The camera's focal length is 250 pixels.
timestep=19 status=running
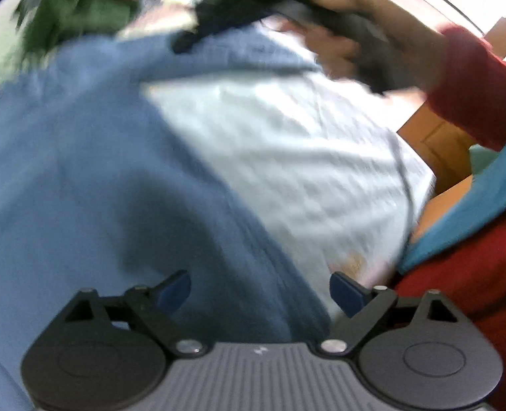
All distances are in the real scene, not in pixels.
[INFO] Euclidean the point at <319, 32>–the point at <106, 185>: 0.215 m.
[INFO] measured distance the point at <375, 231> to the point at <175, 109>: 0.227 m.
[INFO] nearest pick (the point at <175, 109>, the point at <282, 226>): The point at <282, 226>.
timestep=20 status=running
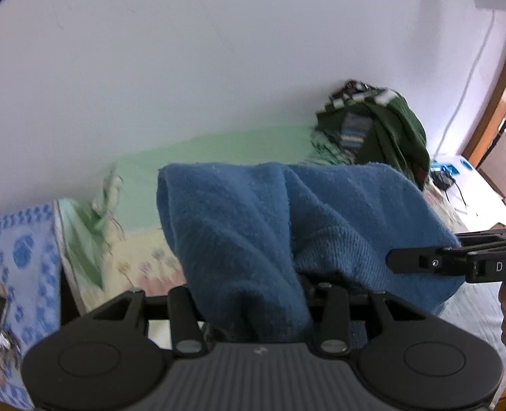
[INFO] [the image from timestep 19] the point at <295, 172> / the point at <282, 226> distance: 0.053 m.
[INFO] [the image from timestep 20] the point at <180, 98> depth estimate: 0.455 m.
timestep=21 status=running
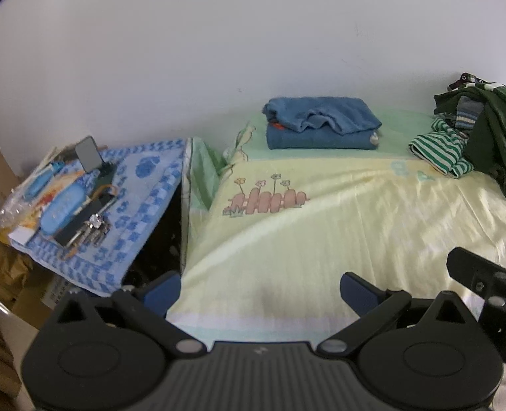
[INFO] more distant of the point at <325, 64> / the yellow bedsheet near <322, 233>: The point at <325, 64>.
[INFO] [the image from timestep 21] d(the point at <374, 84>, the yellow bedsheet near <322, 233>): 0.440 m.
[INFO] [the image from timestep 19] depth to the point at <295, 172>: 0.214 m.
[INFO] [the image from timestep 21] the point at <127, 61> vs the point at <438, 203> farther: The point at <127, 61>.
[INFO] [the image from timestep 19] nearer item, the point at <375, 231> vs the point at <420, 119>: The point at <375, 231>.
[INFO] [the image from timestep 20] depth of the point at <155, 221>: 0.405 m.
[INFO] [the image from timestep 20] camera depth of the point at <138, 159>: 0.504 m.
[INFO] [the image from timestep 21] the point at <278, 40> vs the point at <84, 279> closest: The point at <84, 279>.
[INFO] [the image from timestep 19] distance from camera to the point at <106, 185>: 0.182 m.
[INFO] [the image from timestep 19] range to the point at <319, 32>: 0.159 m.
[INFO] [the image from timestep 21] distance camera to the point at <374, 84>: 0.504 m.
